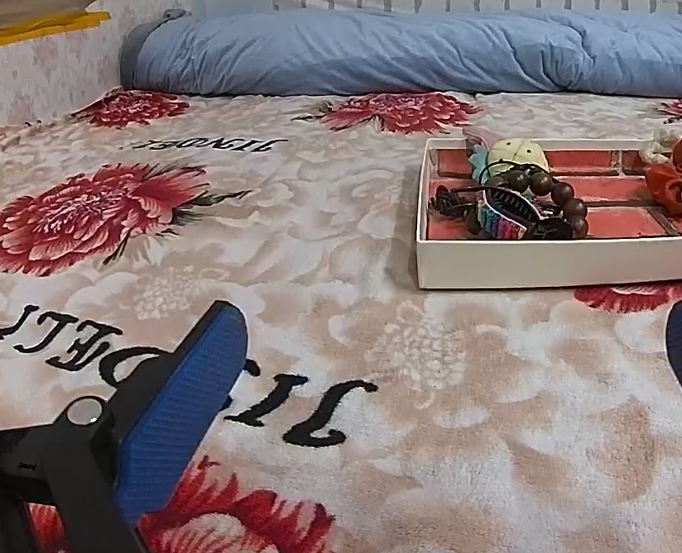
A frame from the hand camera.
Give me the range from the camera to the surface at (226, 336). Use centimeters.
The surface at (226, 336) appears at a camera distance of 11.2 cm.
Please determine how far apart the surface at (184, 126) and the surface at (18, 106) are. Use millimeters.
The straight-line distance between the surface at (184, 126) and the surface at (18, 106) is 356 mm.
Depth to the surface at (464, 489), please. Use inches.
Relative to the camera, the surface at (464, 489) sits at a depth of 7.8 in.
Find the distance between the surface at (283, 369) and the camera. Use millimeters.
The camera sees the surface at (283, 369) at a depth of 281 mm.
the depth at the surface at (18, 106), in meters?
From the viewpoint of this photo, the surface at (18, 106) is 0.794 m away.
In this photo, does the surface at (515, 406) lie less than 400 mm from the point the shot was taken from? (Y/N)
Y
